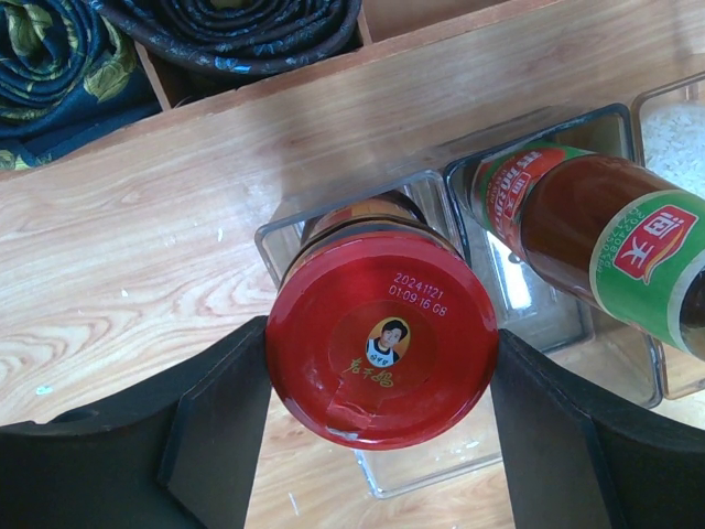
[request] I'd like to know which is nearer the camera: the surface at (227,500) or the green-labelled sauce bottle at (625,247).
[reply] The surface at (227,500)
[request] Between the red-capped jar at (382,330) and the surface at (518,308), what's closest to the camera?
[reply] The red-capped jar at (382,330)
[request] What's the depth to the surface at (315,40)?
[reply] Approx. 17.6 cm
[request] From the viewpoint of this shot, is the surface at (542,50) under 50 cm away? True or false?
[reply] True
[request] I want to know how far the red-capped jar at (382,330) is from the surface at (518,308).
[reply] Approx. 18.8 cm
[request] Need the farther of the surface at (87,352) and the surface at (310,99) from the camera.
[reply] The surface at (87,352)
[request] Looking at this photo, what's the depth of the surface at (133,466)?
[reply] Approx. 6.5 cm
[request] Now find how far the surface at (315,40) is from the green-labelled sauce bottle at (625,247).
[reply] Approx. 12.8 cm
